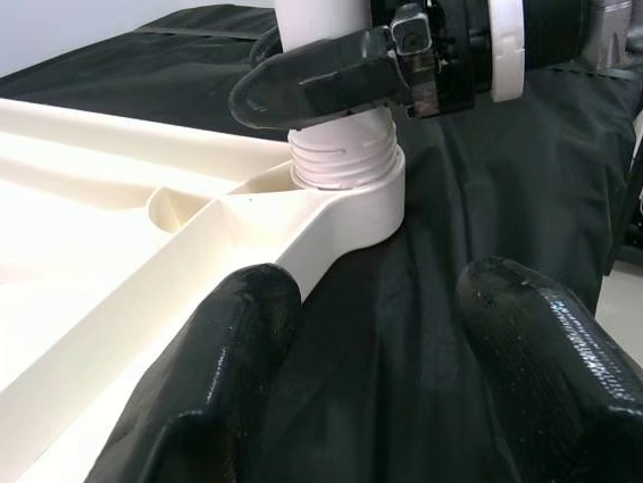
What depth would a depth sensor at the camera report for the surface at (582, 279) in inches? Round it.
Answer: Roughly 8 inches
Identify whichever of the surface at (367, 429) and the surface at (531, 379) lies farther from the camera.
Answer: The surface at (367, 429)
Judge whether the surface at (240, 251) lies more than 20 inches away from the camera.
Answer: No
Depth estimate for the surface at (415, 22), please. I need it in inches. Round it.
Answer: Roughly 6 inches
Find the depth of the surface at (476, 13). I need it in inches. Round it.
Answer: Roughly 6 inches
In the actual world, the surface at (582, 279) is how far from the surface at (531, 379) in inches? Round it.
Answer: Roughly 7 inches
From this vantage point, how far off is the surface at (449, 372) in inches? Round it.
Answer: Roughly 7 inches
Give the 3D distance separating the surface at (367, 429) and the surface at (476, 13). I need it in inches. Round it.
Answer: Roughly 6 inches
